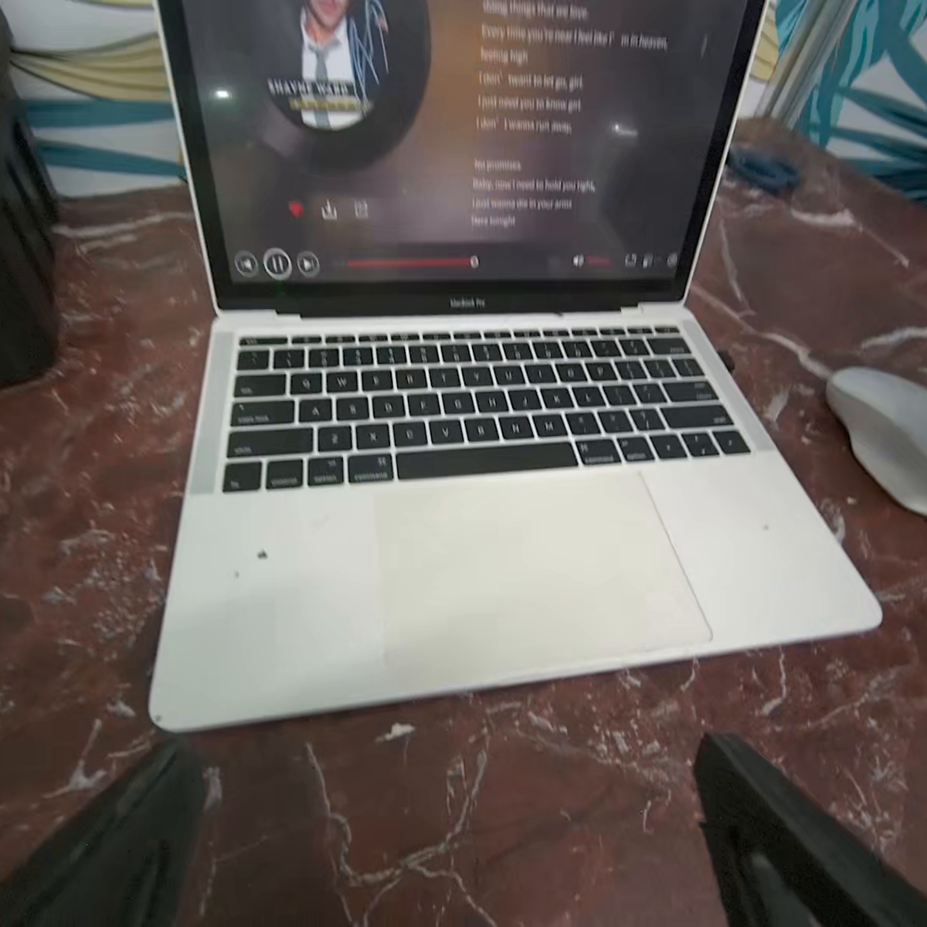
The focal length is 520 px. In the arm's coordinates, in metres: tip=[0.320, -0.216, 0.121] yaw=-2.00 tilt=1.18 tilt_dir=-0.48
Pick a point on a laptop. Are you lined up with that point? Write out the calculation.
Laptop: at (534, 563)
Where the gripper would land if lowered vertically: (408, 837)
Gap right in the image ≈ 0.051 m
Gap up in the image ≈ 0.095 m
Image right, in the arm's axes = (cos(yaw), sin(yaw)) = (cos(-2.00), sin(-2.00)) = (-0.416, -0.909)
Image up, in the arm's axes = (-sin(yaw), cos(yaw)) = (0.909, -0.416)
Move = gap right · image right + gap up · image up = 0.051 · (-0.416, -0.909) + 0.095 · (0.909, -0.416) = (0.065, -0.086) m
Target = tip + move = (0.320, -0.216) + (0.065, -0.086) = (0.385, -0.302) m
Length of the move = √(0.065² + (-0.086)²) = 0.108 m
Lined up (within 0.02 m)? 0.108 ≥ 0.02, so no
